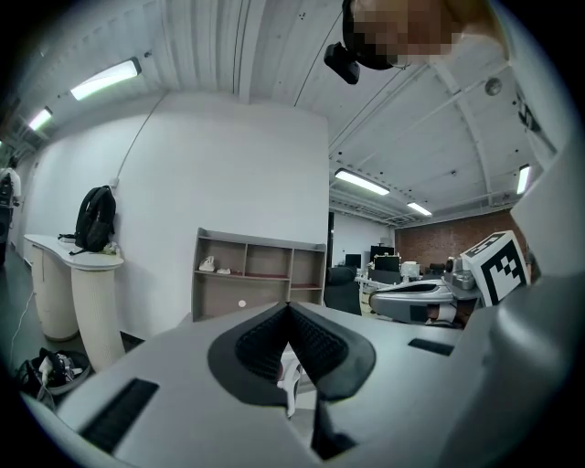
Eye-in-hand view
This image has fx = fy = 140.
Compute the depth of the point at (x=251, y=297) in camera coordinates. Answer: 91.8 centimeters
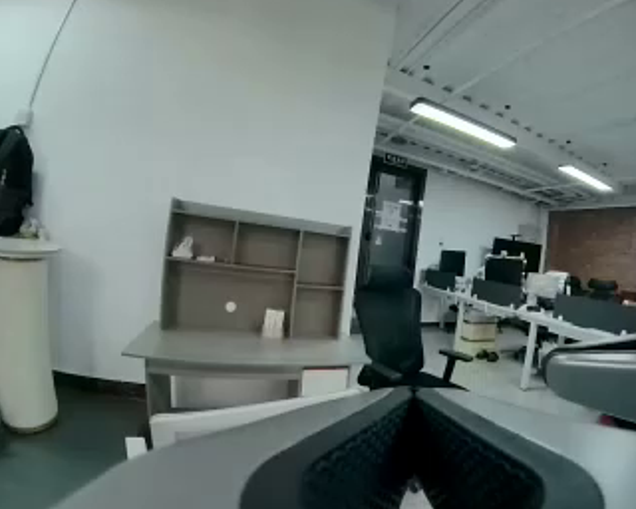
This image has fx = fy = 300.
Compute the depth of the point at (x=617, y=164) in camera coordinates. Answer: 272.1 centimeters
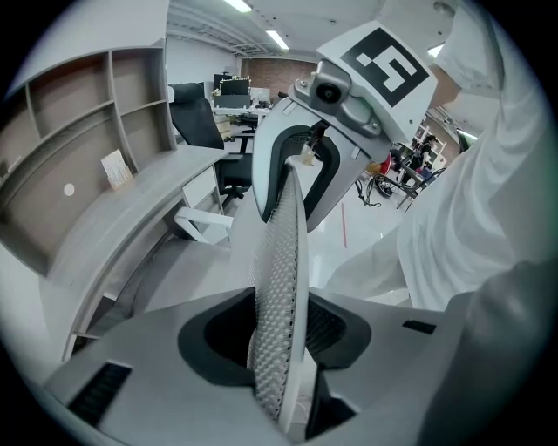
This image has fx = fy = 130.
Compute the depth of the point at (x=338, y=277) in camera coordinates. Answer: 52.4 centimeters
